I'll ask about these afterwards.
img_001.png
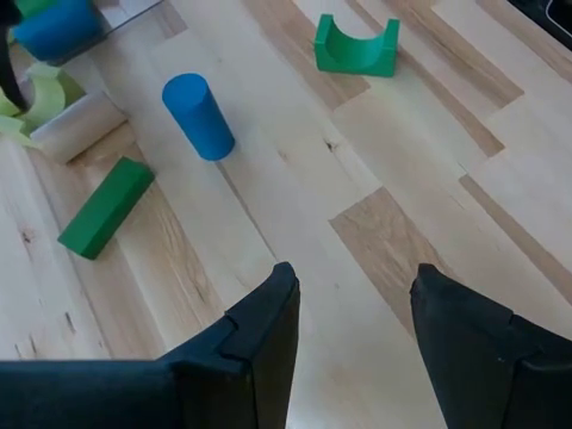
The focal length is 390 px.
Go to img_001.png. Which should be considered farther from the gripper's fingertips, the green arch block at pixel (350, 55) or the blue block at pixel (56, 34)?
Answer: the blue block
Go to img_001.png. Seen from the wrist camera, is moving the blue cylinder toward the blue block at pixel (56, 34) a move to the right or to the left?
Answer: left
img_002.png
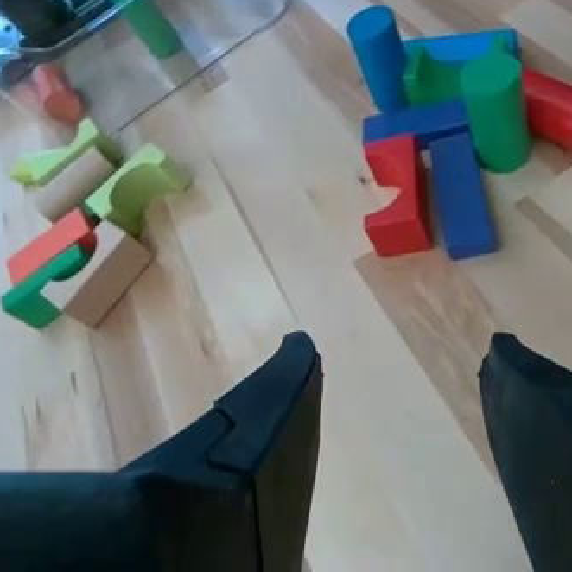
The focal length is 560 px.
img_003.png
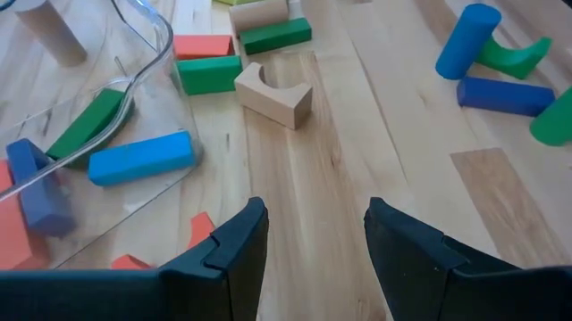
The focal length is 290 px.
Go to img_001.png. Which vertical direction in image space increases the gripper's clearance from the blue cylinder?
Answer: down
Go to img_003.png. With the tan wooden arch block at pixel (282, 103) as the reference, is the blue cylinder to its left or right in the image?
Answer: right
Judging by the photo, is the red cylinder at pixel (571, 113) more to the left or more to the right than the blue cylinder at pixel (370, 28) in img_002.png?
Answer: right
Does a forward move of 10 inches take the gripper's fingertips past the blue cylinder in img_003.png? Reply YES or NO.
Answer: YES
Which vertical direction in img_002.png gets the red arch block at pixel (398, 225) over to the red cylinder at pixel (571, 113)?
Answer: up
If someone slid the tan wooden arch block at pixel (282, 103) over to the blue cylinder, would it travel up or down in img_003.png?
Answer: up
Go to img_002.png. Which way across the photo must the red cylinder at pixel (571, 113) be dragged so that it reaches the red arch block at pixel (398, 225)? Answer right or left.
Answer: left
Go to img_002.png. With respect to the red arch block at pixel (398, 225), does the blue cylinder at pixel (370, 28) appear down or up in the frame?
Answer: up
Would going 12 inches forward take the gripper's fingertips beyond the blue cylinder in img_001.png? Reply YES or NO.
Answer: YES
